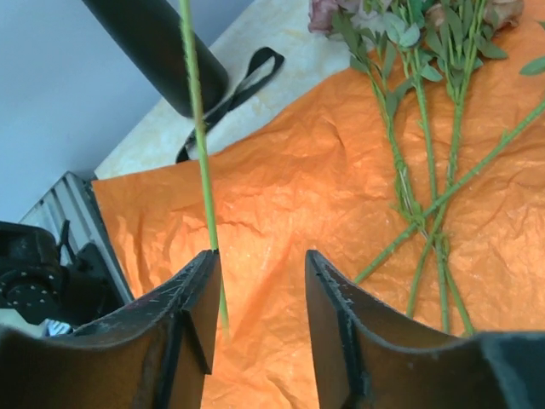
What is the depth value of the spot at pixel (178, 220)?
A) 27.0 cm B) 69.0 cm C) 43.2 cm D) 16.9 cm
C)
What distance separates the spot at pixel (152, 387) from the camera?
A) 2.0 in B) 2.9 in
B)
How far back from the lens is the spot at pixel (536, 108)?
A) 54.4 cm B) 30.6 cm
B)
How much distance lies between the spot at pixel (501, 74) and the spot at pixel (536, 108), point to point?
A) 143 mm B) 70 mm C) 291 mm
B)
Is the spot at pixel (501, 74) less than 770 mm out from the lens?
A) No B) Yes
B)
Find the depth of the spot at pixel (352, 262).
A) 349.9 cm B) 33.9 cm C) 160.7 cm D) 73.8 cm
B)
